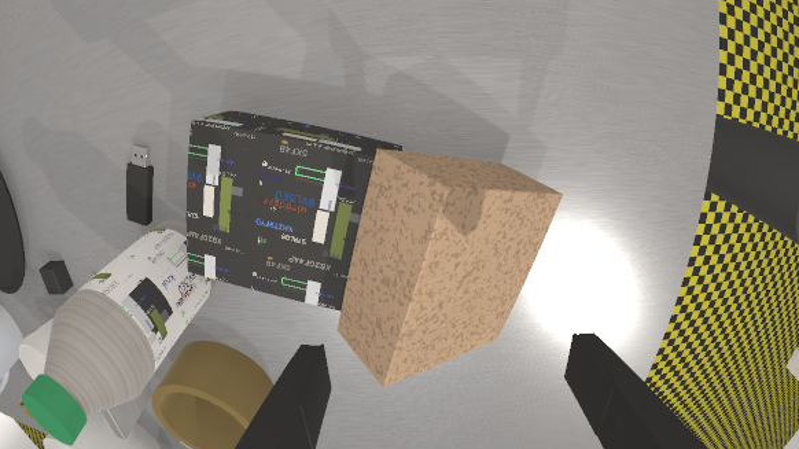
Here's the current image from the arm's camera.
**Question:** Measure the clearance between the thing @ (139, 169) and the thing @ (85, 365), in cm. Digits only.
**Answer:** 0.4

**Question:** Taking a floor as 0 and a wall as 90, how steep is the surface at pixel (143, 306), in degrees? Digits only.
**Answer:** 90

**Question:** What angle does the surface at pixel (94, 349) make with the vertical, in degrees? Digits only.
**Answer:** 30

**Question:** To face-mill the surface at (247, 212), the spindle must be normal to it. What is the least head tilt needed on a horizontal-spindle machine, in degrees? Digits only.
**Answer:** 90

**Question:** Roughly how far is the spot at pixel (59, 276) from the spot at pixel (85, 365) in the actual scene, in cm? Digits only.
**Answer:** 18.7

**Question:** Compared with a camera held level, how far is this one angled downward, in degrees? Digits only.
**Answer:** 68

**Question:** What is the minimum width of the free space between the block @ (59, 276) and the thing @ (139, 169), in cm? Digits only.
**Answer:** 10.8

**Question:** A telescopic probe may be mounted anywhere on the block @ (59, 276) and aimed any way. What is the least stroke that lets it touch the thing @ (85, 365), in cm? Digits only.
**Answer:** 10.9

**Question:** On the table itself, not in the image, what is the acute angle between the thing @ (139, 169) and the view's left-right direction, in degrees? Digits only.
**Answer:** 73

